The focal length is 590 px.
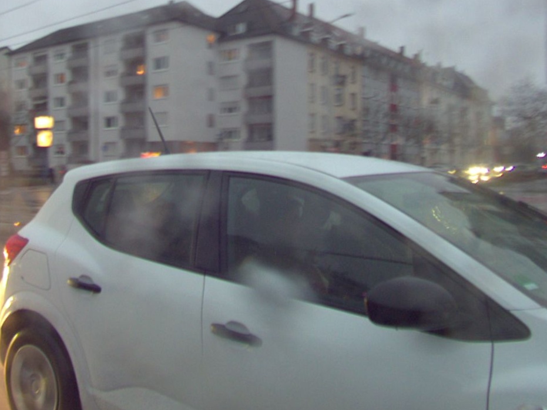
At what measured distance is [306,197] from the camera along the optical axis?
9.48ft

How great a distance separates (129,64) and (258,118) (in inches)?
571

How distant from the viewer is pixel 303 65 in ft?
203

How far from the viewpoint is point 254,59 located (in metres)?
59.2

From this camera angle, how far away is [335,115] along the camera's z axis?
68.6 metres

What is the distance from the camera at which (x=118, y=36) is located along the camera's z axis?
57604 mm

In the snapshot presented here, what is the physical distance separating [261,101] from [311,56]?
9183mm

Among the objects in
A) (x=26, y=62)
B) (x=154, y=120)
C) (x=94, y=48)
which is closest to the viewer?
(x=154, y=120)

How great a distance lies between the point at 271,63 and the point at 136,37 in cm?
1424

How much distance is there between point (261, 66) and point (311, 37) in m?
10.6

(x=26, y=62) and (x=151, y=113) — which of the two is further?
(x=26, y=62)

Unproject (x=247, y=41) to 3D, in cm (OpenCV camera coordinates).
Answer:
(-266, -1592, 5816)

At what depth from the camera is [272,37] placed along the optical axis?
56912 millimetres

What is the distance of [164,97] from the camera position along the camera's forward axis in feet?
181

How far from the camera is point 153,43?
55.6m

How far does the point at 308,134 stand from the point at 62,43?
28.9 m

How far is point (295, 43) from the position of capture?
60342mm

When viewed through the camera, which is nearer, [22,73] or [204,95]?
[204,95]

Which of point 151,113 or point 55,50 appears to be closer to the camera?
point 151,113

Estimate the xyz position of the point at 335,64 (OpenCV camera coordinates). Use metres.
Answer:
(7.14, -16.02, 69.68)

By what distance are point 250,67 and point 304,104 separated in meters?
7.74

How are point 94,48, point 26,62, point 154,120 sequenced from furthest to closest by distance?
point 26,62 > point 94,48 > point 154,120

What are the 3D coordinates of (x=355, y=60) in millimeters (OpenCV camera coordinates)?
(9811, -17277, 73074)
